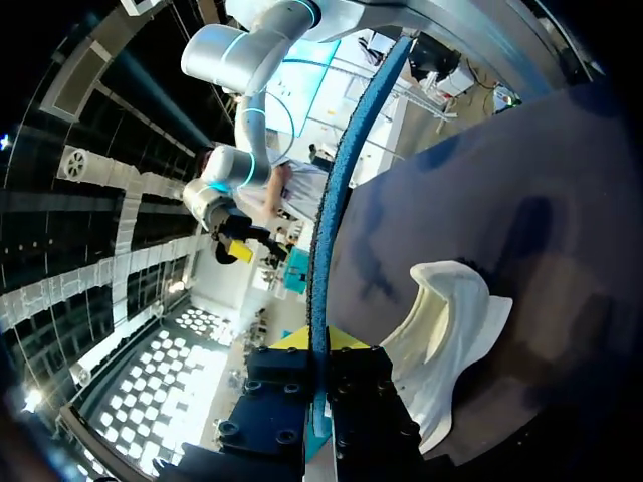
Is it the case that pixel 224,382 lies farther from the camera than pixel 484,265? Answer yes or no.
yes
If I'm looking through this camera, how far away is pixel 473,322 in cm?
Around 15 cm.
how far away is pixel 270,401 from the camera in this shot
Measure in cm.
Approximately 6 cm.
